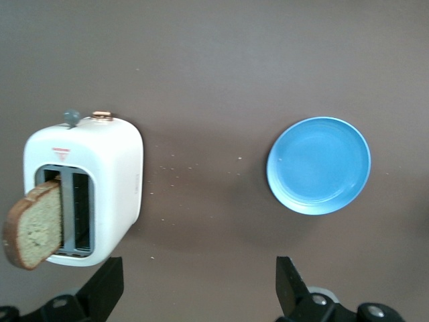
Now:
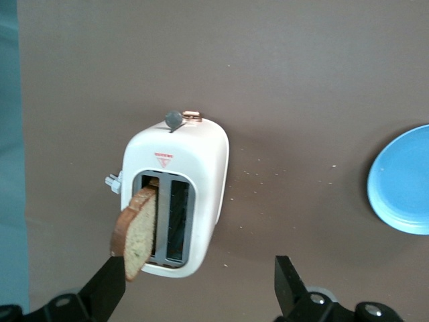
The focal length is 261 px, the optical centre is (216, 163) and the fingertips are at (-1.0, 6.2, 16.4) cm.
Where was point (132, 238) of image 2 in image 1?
[27, 227]
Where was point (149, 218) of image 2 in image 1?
[51, 209]
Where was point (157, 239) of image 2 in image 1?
[65, 230]
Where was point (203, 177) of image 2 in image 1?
[100, 168]
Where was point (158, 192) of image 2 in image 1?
[61, 185]
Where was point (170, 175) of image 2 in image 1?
[70, 168]
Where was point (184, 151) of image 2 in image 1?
[80, 145]
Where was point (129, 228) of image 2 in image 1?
[23, 217]
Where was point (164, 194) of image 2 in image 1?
[67, 187]
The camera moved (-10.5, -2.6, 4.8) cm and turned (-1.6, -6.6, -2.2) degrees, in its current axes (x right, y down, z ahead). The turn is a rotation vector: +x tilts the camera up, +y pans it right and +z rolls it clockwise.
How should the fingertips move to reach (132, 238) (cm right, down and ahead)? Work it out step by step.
Match in image 1: (27, 227)
Lens distortion: small
Corrected for the turn = (27, 227) rotated by (1.6, 6.6, 2.2) degrees = (68, 209)
Shift in x = 68 - 132 = -64 px
Pixels from centre = 68 - 216 = -148 px
Depth = (focal length * move right - pixels from centre * move ahead) / shift = (261 * (-10.5) - (-148) * 4.8) / (-64) = (-2740.5 - (-710.4)) / (-64) = -2030.1 / (-64) = 31.7 cm
Right of the camera: about -10.4 cm
Down from the camera: about 9.1 cm
From the fingertips = (right, down, depth) - fingertips = (-10.4, 9.1, 31.7) - (-1.0, 6.2, 16.4) = (-9.4, 2.9, 15.3) cm
Between the fingers? no
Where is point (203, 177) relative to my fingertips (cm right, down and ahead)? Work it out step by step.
Match in image 1: (100, 168)
Lens distortion: small
Corrected for the turn = (100, 168) rotated by (1.6, 6.6, 2.2) degrees = (134, 157)
Shift in x = 134 - 203 = -69 px
Pixels from centre = 134 - 216 = -82 px
Depth = (focal length * move right - pixels from centre * move ahead) / shift = (261 * (-10.5) - (-82) * 4.8) / (-69) = (-2740.5 - (-393.6)) / (-69) = -2346.9 / (-69) = 34.0 cm
Right of the camera = (x - centre x) * depth / focal length = (203 - 216) * 34.0 / 261 = -1.7 cm
Down from the camera = (y - centre y) * depth / focal length = (177 - 163) * 34.0 / 261 = 1.8 cm
From the fingertips = (right, down, depth) - fingertips = (-1.7, 1.8, 34.0) - (-1.0, 6.2, 16.4) = (-0.7, -4.4, 17.6) cm
Between the fingers? no
